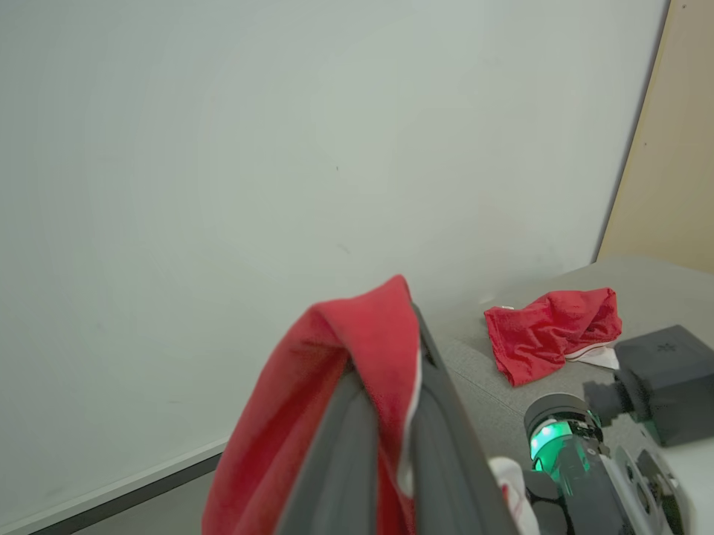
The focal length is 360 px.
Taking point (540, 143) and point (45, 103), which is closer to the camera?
point (45, 103)

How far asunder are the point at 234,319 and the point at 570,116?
3.731ft

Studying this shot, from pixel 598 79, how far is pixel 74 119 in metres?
1.37

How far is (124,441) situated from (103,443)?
3.0cm

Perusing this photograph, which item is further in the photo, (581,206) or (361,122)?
(581,206)

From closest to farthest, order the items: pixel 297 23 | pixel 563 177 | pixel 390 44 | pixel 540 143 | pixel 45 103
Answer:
pixel 45 103, pixel 297 23, pixel 390 44, pixel 540 143, pixel 563 177

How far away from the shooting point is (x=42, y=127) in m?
0.45

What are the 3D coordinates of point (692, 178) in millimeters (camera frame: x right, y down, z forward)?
(1152, -310, 1142)

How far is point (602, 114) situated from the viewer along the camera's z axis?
3.970ft

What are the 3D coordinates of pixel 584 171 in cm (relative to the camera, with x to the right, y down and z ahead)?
(83.0, -35.4, 126.9)

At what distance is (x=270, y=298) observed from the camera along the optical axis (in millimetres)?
710

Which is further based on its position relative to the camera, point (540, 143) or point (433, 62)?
point (540, 143)

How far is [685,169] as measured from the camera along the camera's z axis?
1.15m

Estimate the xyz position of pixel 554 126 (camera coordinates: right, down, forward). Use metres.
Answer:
(0.599, -0.429, 1.066)

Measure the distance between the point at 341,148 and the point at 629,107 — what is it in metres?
1.28

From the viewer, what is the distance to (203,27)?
51.7 cm

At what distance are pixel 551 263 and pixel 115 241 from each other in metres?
1.39

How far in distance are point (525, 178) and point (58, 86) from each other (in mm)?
1069

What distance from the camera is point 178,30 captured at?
19.75 inches

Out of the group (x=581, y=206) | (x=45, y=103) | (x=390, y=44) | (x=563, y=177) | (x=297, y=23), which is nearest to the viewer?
(x=45, y=103)

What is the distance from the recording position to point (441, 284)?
100.7cm

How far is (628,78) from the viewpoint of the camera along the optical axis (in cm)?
122.0

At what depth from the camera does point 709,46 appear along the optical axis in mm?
1018
